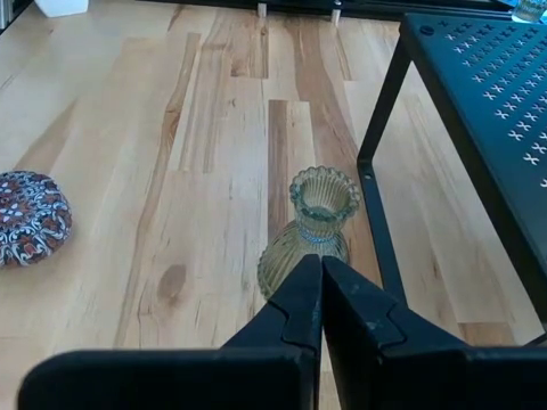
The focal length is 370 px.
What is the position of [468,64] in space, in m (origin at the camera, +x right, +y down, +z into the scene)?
(0.112, -0.081, 0.206)

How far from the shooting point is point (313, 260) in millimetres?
101

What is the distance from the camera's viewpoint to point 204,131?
36.0 centimetres

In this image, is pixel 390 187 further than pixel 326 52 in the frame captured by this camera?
No

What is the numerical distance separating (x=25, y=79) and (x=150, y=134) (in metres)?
0.16

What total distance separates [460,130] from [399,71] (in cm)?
11.8

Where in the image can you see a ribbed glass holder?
(307, 238)

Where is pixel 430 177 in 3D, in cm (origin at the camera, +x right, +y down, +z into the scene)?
(14.7, -2.6, 33.9)

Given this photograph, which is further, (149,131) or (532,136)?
(149,131)

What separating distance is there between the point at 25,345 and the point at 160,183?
0.14 metres

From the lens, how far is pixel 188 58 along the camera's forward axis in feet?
1.45

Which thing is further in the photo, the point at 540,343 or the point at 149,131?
the point at 149,131

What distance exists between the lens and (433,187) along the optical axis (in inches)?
13.01

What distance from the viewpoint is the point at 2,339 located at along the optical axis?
22.7 centimetres

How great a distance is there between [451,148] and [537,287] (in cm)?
27.8

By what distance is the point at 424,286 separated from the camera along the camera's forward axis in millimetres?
265

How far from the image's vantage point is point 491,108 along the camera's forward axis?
7.00 inches

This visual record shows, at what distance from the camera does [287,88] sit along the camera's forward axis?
16.42 inches
